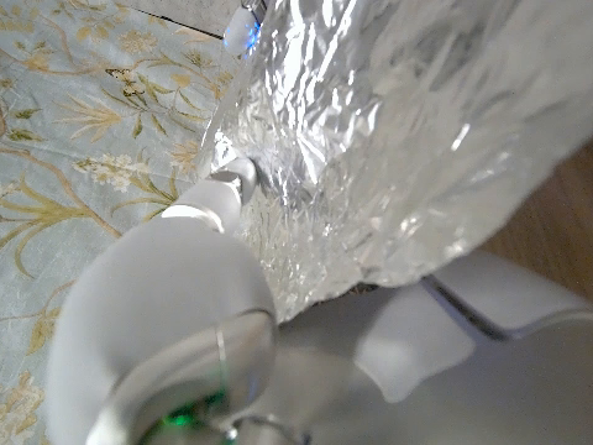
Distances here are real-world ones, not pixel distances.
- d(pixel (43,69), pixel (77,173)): 24.1 cm
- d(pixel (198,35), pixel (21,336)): 72.3 cm
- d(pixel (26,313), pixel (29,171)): 20.4 cm
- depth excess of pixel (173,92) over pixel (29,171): 20.9 cm
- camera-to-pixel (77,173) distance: 44.9 cm
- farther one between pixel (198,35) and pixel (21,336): pixel (198,35)
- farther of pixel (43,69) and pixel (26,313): pixel (43,69)
